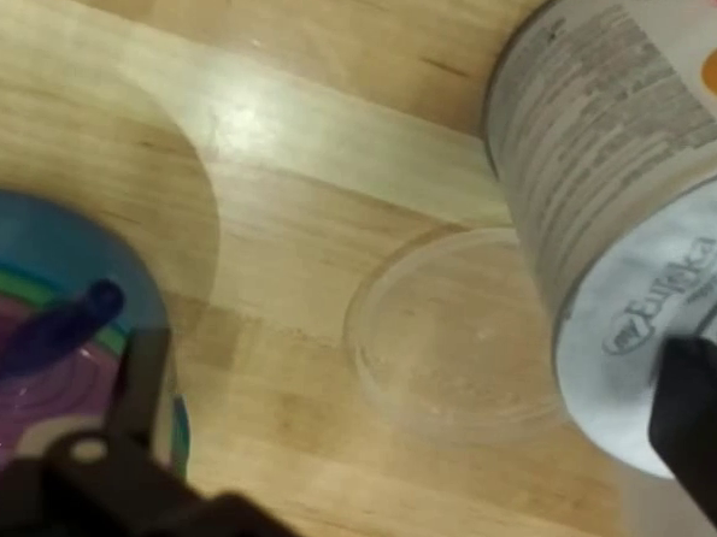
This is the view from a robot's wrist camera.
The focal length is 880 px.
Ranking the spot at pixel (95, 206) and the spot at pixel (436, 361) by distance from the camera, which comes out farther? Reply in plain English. Of the spot at pixel (95, 206) and the spot at pixel (436, 361), the camera is farther from the spot at pixel (436, 361).
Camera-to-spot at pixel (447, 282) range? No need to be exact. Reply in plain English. The range from the camera to the spot at pixel (447, 282) is 27 centimeters.
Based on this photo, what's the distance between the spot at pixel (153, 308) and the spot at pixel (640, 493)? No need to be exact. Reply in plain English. The vector from the spot at pixel (153, 308) to the spot at pixel (640, 493) has a length of 14 centimeters.
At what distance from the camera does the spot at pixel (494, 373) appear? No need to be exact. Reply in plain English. In this image, the depth of the spot at pixel (494, 373) is roughly 29 centimeters.
